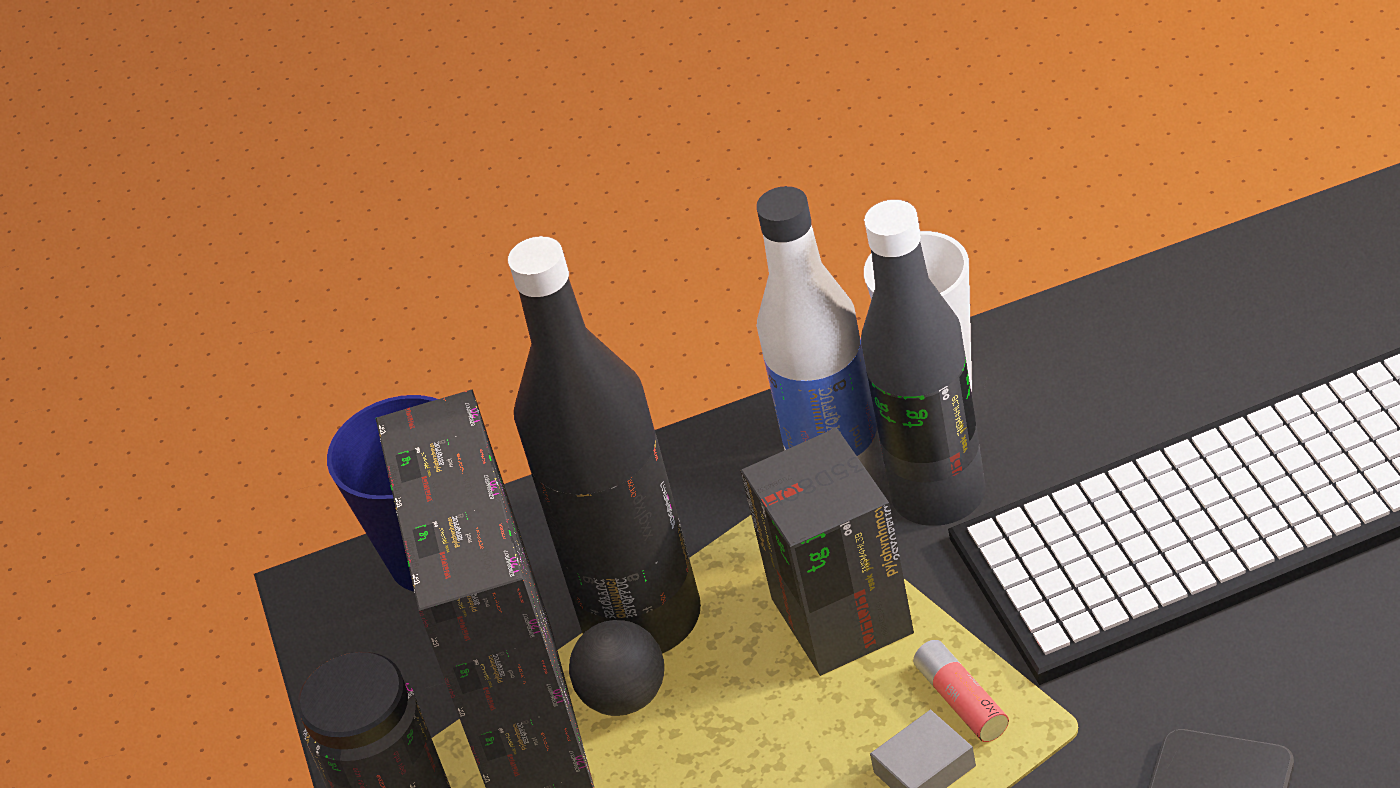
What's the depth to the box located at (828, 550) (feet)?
5.3 feet.

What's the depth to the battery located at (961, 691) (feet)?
5.4 feet.

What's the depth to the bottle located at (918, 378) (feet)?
5.5 feet.

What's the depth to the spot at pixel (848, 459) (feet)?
5.4 feet.

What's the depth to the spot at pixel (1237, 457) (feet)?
5.7 feet.

